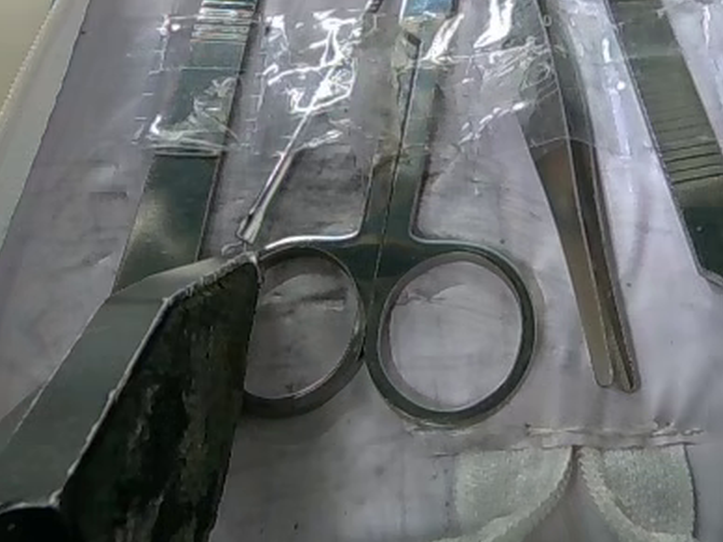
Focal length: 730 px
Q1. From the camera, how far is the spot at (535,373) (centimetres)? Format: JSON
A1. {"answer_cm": 9.4}

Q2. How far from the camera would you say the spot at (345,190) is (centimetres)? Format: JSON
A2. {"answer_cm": 11.0}

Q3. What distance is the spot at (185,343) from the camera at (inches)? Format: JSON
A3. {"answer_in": 3.2}

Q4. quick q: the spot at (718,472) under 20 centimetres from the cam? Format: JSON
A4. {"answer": true}

